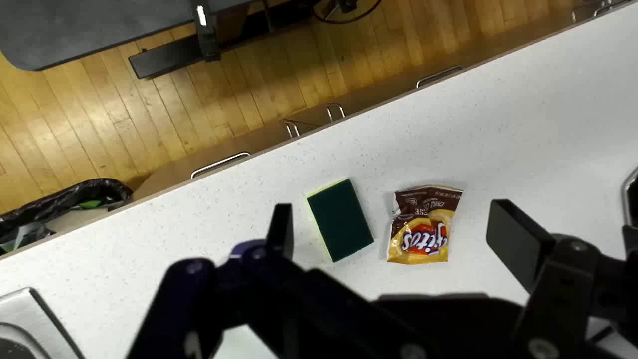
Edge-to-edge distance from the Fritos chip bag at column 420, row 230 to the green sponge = 2.6 centimeters
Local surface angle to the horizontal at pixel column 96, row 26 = 5°
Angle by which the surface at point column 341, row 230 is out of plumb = 90°
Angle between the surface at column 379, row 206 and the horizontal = 0°
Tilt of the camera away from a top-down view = 19°
